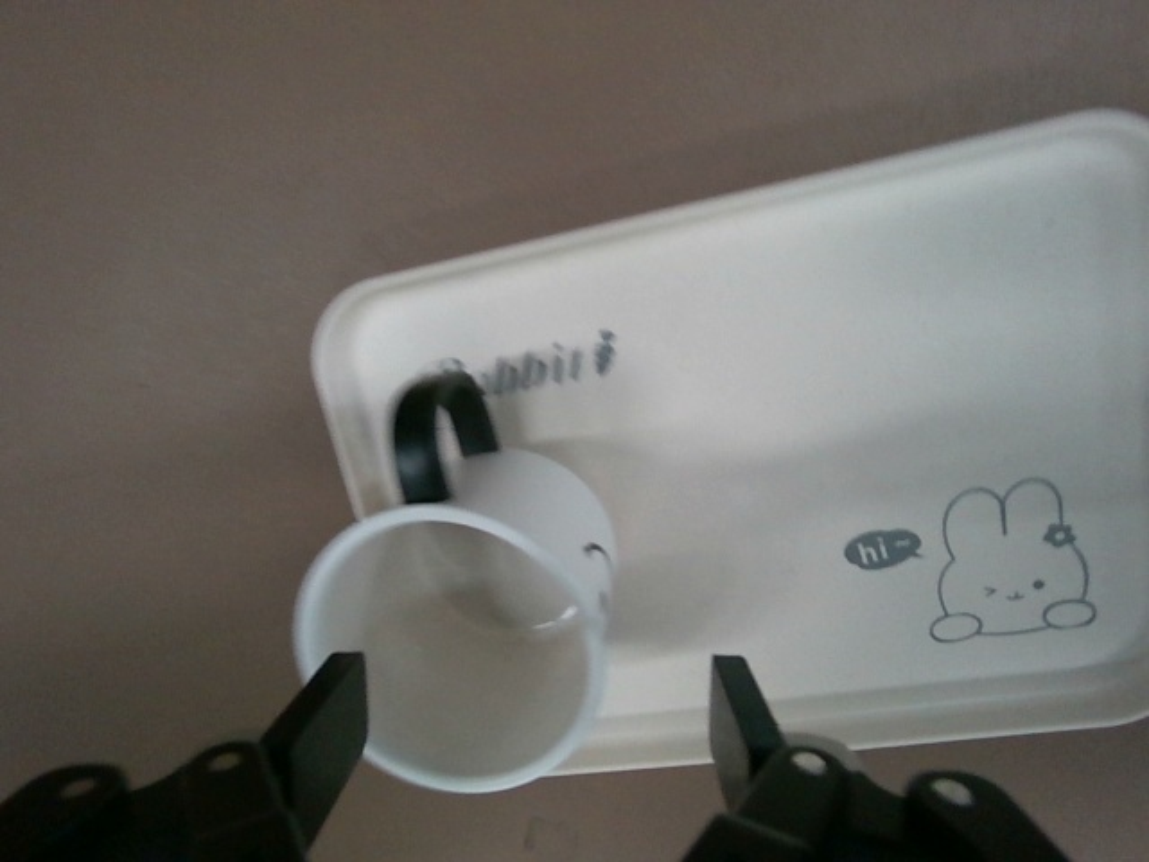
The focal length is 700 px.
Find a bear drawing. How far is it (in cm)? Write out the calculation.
Pixel: (1006, 566)
Opposite edges: (946, 566), (1079, 549)
Size in the image = sqrt((1079 - 946)**2 + (566 - 549)**2) = 134 px
Physical size ~ 4.7 cm
Distance from the camera = focal length * physical size / size in the image = 700 * 4.7 / 134 = 24.6 cm
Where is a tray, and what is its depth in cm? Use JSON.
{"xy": [806, 361], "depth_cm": 25.2}
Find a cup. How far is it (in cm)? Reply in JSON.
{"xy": [456, 658], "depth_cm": 26.4}
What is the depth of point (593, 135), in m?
0.245
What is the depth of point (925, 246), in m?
0.237
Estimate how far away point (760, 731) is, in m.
0.120
